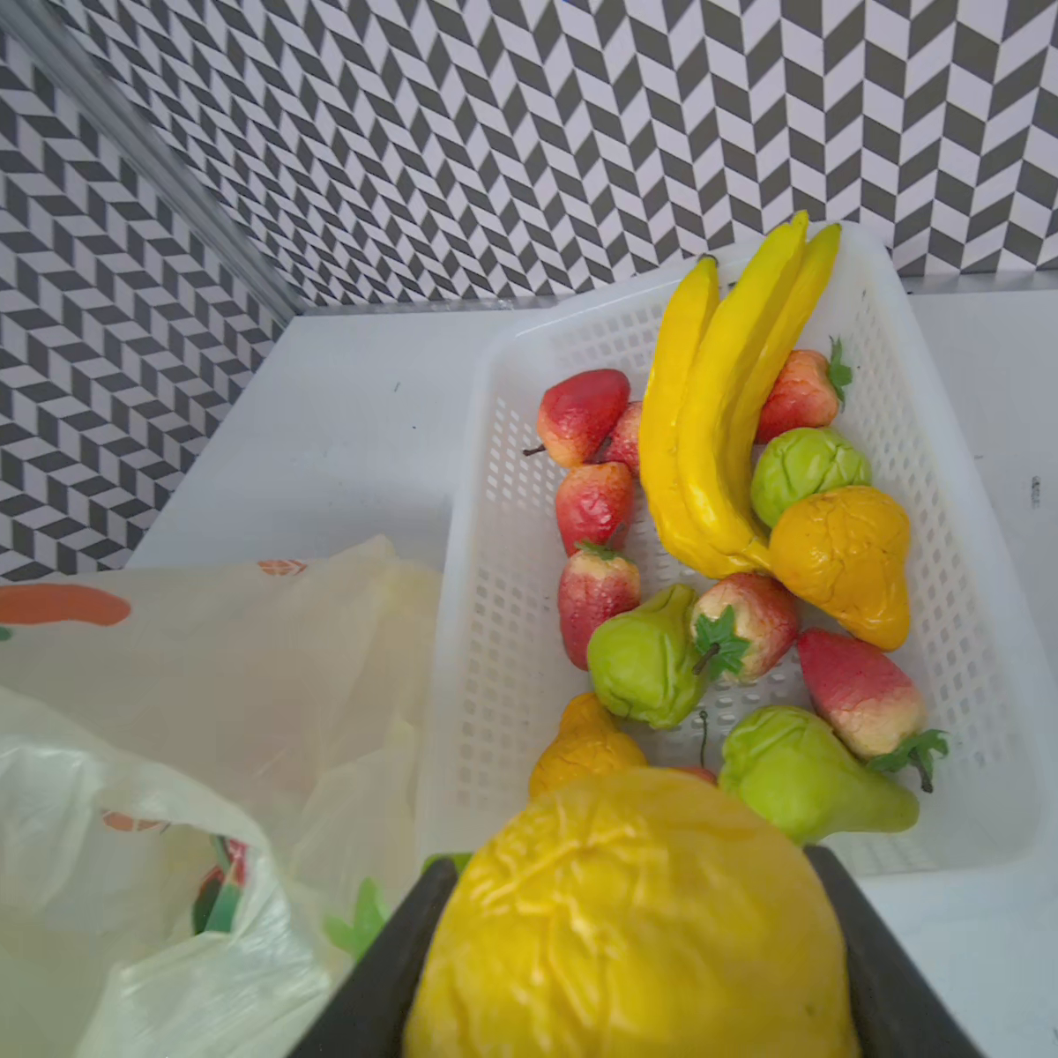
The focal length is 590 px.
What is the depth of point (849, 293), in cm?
33.7
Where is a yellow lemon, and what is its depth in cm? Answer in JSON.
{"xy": [639, 927], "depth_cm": 6.2}
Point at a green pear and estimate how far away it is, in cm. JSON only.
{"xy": [793, 773], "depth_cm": 25.7}
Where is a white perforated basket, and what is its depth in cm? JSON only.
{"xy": [992, 850], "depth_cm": 20.7}
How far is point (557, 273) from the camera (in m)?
0.584
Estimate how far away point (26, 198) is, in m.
0.594
